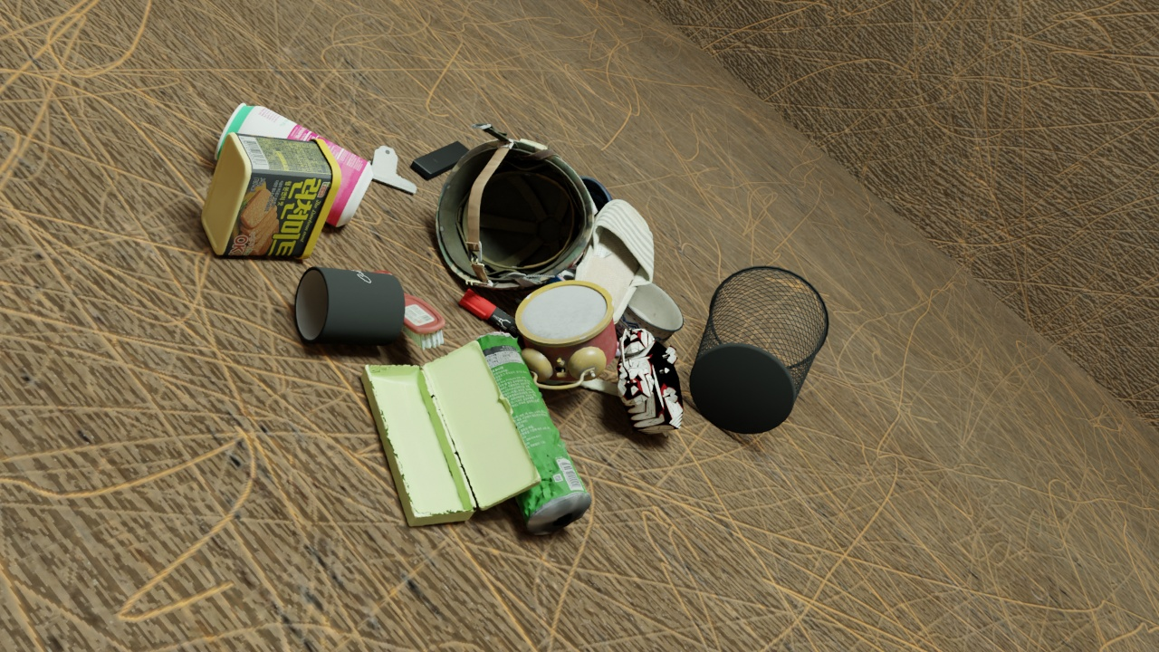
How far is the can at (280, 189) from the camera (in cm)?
88.5
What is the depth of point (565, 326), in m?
1.107
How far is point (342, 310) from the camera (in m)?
0.841
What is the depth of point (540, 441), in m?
0.845
